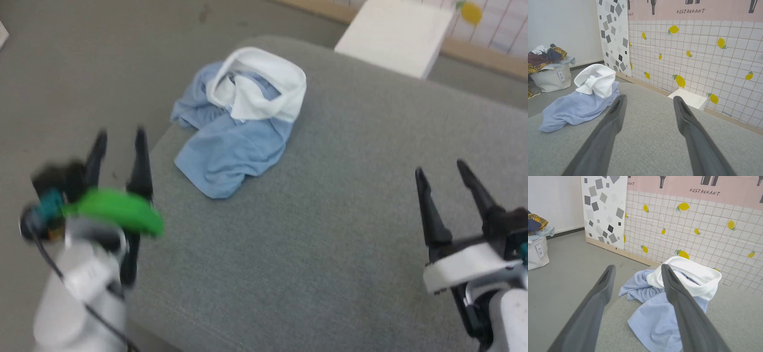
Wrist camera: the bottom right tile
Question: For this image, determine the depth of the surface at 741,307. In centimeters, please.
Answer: 36.5 cm

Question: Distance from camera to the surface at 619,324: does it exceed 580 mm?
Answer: No

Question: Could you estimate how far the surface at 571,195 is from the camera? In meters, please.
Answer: 1.425 m

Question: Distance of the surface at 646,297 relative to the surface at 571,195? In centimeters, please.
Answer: 176.5 cm

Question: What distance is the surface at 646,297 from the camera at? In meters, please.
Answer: 0.340 m

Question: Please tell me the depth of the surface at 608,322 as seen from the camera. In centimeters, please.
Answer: 29.1 cm

